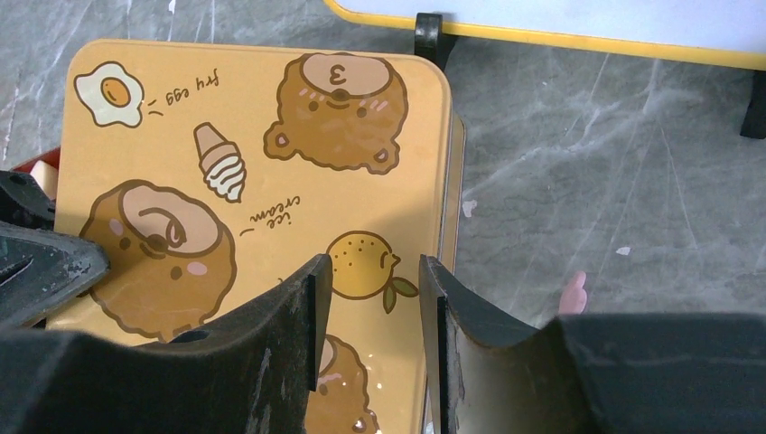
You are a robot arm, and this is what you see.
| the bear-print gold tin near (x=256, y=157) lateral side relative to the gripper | Left |
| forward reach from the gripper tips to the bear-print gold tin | 4.5 cm |
